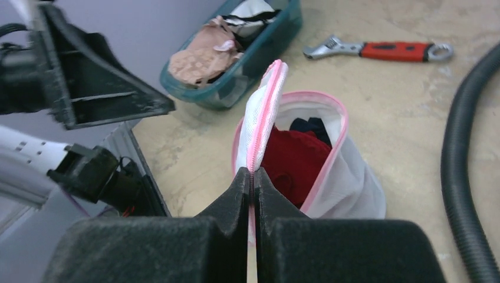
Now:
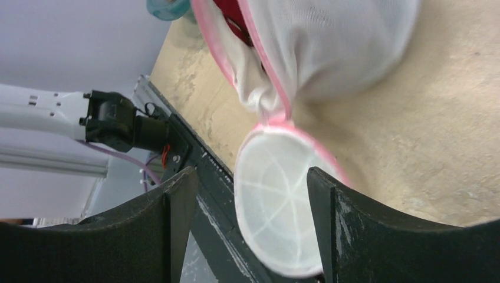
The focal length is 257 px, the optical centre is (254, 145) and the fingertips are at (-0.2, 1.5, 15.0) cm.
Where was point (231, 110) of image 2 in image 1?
[207, 198]
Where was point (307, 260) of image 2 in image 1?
out of view
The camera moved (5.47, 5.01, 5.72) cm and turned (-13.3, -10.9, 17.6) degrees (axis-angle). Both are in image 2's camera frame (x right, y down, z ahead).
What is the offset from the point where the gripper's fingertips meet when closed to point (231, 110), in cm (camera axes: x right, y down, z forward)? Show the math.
In image 1: (207, 198)
Lens distortion: small
Corrected for the turn = (207, 198) rotated by (13.3, 10.9, -17.6) degrees = (265, 142)
Parallax in x = 265 - 231 = 34 px
Pixels from centre = 265 - 254 = 11 px
Depth = (focal length · move right - pixels from centre · move ahead) / parallax = (257 · 5.47 - 11 · 5.72) / 34 = (1405.79 - 62.92) / 34 = 1342.87 / 34 = 39.5 cm
Right of the camera = (x - centre x) · depth / focal length = (231 - 254) · 39.5 / 257 = -3.5 cm
Down from the camera = (y - centre y) · depth / focal length = (110 - 145) · 39.5 / 257 = -5.4 cm
From the fingertips = (right, down, depth) - fingertips = (-3.5, -5.4, 39.5) - (-0.2, 1.5, 15.0) = (-3.3, -6.9, 24.5) cm
Would closing now pinch that exact spot? no
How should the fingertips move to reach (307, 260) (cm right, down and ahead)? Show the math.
In image 1: out of view, so can't triangulate
Estimated depth ≈ 24.1 cm
Right of the camera = (x - centre x) · depth / focal length = (307 - 254) · 24.1 / 257 = 5.0 cm
Down from the camera = (y - centre y) · depth / focal length = (260 - 145) · 24.1 / 257 = 10.8 cm
From the fingertips = (right, down, depth) - fingertips = (5.0, 10.8, 24.1) - (-0.2, 1.5, 15.0) = (5.2, 9.3, 9.1) cm
Would closing now pinch that exact spot? no
